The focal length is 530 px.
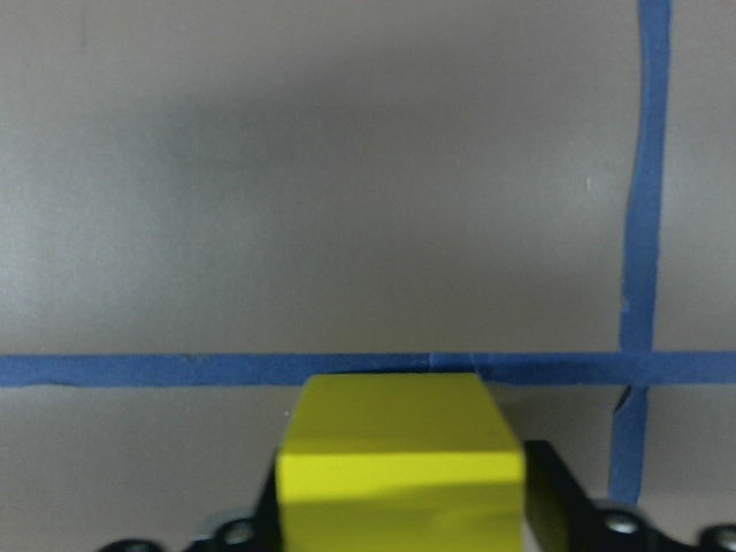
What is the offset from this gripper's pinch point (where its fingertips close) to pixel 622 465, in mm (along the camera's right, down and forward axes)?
(63, -1, 0)

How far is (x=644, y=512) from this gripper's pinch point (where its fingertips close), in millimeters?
73

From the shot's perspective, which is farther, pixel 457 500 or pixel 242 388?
pixel 242 388

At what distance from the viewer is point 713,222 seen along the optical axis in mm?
150

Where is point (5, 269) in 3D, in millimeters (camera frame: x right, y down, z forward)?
(-107, -2, 156)

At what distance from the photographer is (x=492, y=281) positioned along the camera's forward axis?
15.4cm

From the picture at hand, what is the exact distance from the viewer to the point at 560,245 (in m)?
0.152

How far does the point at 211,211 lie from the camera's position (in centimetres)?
15.3

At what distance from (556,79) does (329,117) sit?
0.063 meters

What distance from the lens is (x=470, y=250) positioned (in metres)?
0.153

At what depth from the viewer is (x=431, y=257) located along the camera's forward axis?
15.3 cm

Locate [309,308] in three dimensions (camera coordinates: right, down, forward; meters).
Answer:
(-0.018, 0.009, 0.156)

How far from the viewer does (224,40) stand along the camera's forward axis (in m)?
0.146

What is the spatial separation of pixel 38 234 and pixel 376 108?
0.104 m

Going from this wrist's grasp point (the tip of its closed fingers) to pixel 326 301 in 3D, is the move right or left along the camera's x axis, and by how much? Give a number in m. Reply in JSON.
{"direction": "left", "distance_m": 0.026}

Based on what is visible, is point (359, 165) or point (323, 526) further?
point (359, 165)

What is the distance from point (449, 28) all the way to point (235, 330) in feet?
0.341

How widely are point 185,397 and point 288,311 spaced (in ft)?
0.135

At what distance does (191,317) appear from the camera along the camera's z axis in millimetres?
157

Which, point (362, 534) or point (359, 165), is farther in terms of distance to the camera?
point (359, 165)

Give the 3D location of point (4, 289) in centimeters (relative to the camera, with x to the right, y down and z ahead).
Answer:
(-10.8, 0.3, 15.7)

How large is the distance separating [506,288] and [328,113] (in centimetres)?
7.1

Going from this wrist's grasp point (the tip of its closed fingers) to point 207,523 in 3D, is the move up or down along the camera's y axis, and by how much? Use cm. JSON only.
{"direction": "down", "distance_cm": 1.9}

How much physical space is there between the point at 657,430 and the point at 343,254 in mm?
107

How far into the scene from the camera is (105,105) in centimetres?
14.9
